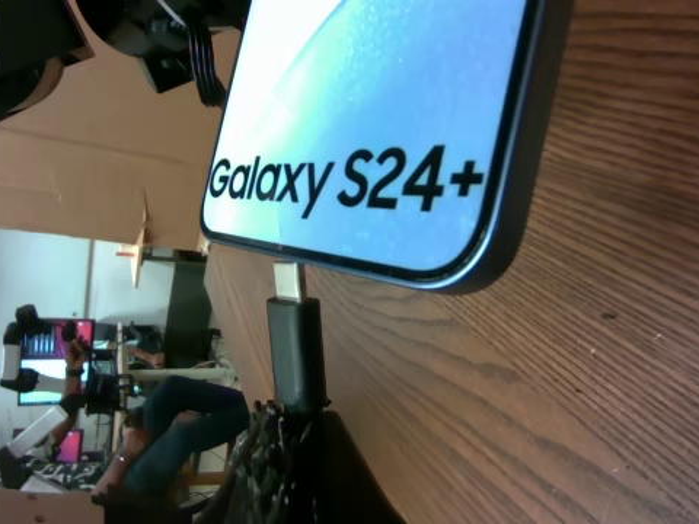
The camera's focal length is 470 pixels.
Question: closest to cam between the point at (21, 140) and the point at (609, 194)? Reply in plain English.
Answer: In the comparison between the point at (21, 140) and the point at (609, 194), the closer to the camera is the point at (609, 194).

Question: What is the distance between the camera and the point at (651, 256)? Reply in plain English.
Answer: The point at (651, 256) sits 16.5 centimetres from the camera.

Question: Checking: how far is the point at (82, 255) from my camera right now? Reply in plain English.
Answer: Seen from the camera, the point at (82, 255) lies at a depth of 386.8 centimetres.

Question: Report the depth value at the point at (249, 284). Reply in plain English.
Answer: The camera sees the point at (249, 284) at a depth of 57.4 centimetres.

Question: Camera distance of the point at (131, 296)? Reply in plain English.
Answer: The z-distance from the camera to the point at (131, 296) is 411.1 centimetres.

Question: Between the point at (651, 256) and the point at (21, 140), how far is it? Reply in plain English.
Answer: Straight-line distance, the point at (21, 140) to the point at (651, 256): 76.8 centimetres.

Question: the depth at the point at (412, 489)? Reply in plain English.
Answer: The camera's distance to the point at (412, 489) comes out to 26.5 centimetres.

